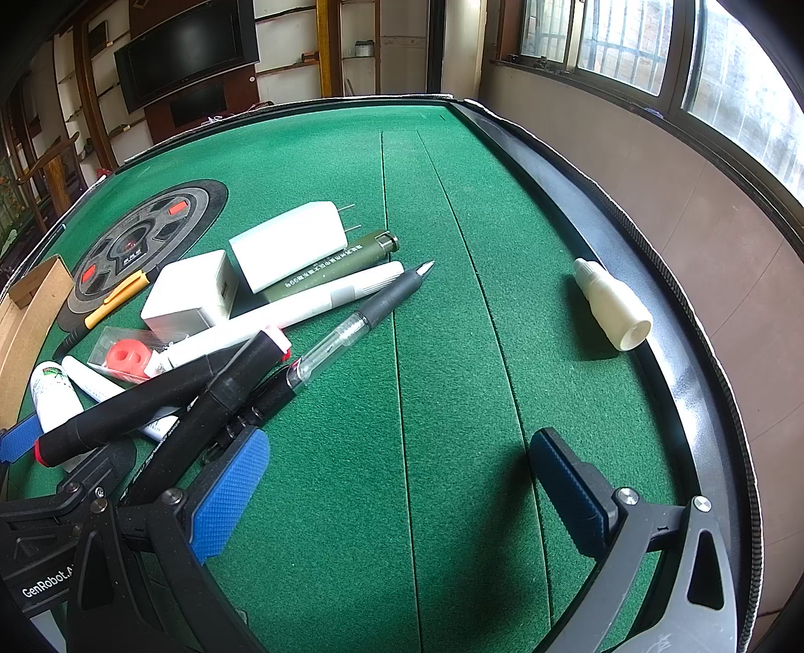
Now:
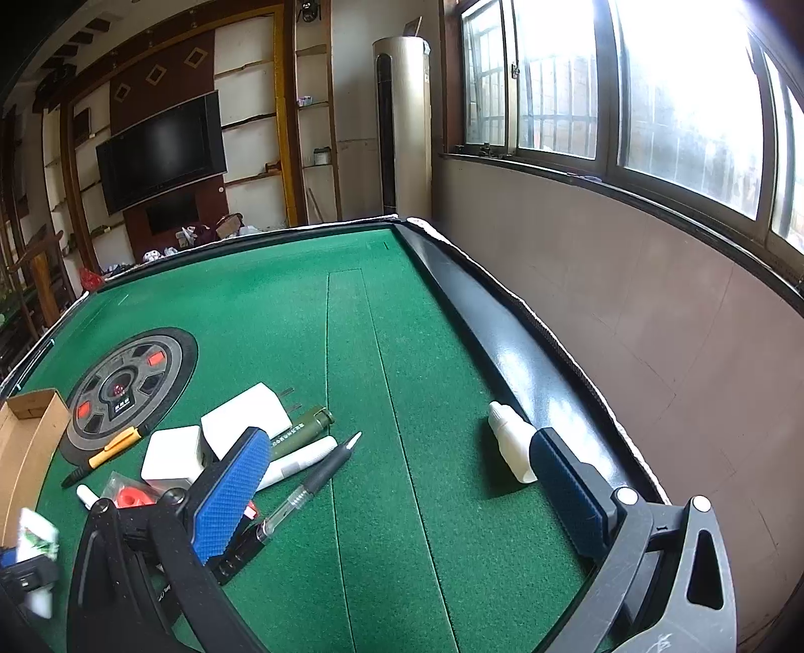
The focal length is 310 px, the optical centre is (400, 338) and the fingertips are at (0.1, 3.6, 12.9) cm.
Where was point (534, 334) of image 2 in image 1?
[607, 216]
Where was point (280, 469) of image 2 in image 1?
[328, 294]
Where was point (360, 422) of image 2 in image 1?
[427, 255]
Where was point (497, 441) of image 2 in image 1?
[586, 299]
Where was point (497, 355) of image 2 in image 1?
[576, 221]
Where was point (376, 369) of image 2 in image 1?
[443, 209]
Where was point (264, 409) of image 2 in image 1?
[316, 220]
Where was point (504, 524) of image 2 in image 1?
[597, 394]
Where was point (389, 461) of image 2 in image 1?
[465, 300]
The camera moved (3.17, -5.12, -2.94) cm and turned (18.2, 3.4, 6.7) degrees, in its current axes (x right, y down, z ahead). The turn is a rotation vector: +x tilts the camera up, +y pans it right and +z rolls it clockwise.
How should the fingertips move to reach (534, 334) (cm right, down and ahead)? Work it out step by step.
In image 1: (607, 216)
Lens distortion: too large to triangulate
Depth by eye ~ 27.7 cm
Right of the camera ~ 12.8 cm
Down from the camera ~ -0.4 cm
From the fingertips = (right, down, depth) - fingertips = (12.8, -0.4, 27.7) - (0.1, 3.6, 12.9) = (12.7, -4.0, 14.8) cm
Between the fingers? no
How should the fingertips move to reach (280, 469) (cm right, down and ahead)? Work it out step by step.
In image 1: (328, 294)
Lens distortion: too large to triangulate
Depth by eye ~ 16.5 cm
Right of the camera ~ -7.3 cm
Down from the camera ~ 7.9 cm
From the fingertips = (right, down, depth) - fingertips = (-7.3, 7.9, 16.5) - (0.1, 3.6, 12.9) = (-7.4, 4.3, 3.6) cm
Between the fingers? no
